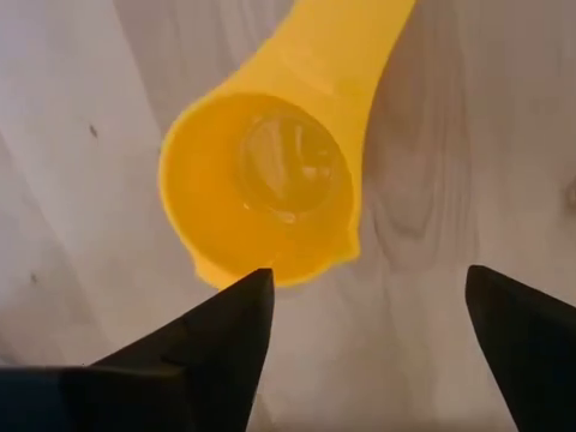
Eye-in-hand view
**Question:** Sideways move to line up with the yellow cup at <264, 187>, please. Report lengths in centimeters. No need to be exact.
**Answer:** left by 4 cm

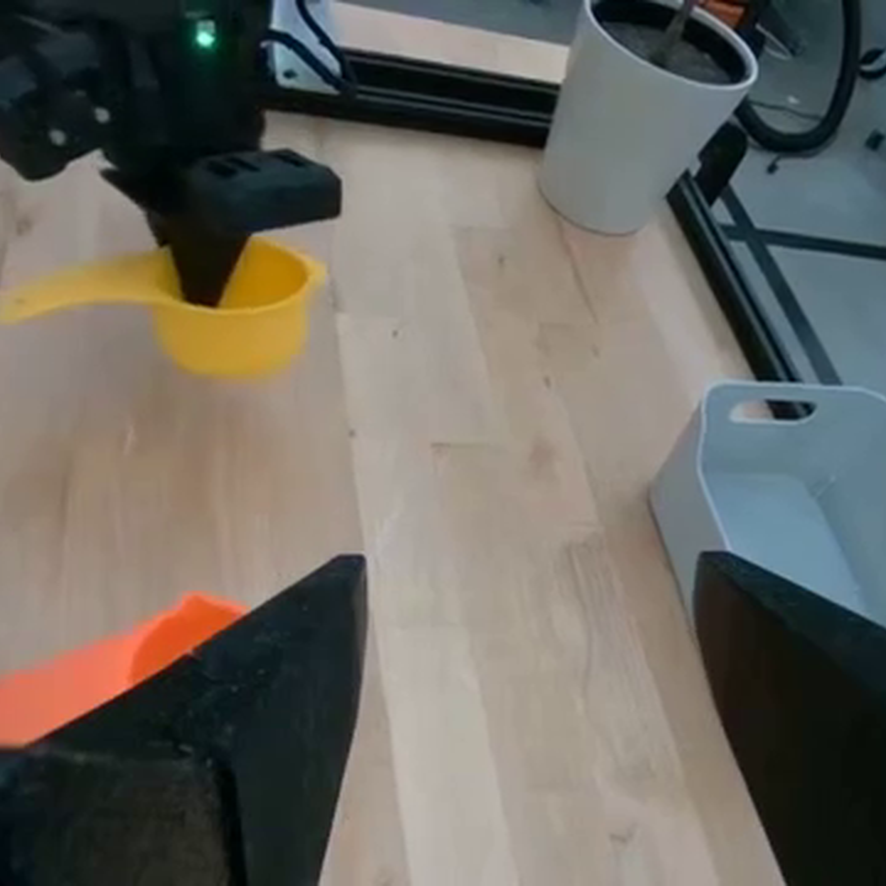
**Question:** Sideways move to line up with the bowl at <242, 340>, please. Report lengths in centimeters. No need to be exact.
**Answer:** left by 11 cm

